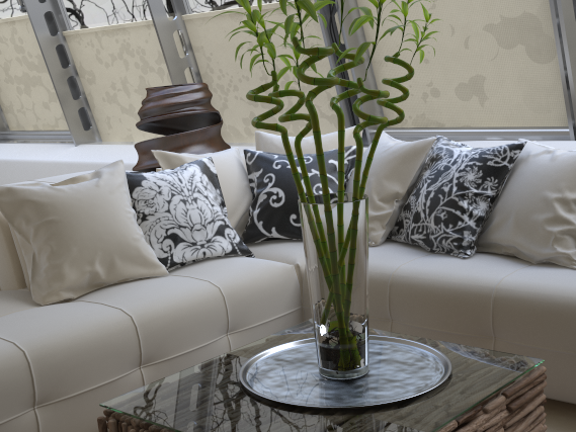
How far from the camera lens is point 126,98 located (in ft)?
24.9

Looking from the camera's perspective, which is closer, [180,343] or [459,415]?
[459,415]

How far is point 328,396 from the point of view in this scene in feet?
8.14

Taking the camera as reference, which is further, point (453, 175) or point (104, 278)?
point (453, 175)

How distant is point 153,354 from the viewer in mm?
3329

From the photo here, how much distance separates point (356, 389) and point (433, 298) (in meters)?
1.07

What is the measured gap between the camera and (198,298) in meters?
3.53

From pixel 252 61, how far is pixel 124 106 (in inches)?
204

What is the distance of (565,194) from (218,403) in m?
1.74

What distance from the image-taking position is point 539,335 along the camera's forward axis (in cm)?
325

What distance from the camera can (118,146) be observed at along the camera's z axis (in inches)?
298

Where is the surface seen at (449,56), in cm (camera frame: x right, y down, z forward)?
(98, -97, 545)

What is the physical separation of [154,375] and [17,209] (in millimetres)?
904

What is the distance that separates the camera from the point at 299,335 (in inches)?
120

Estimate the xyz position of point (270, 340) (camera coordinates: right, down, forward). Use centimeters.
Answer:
(-6, 41, 300)

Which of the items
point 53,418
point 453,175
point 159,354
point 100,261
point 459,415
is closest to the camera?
point 459,415

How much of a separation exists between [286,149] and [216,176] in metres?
1.74

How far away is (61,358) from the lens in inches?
119

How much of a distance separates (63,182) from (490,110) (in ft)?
9.17

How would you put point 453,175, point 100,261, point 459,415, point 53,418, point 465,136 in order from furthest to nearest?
point 465,136 > point 453,175 > point 100,261 > point 53,418 > point 459,415

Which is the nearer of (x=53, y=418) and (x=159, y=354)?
(x=53, y=418)

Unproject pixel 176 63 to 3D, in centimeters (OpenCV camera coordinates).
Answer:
(-84, -116, 675)

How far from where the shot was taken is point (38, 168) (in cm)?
793
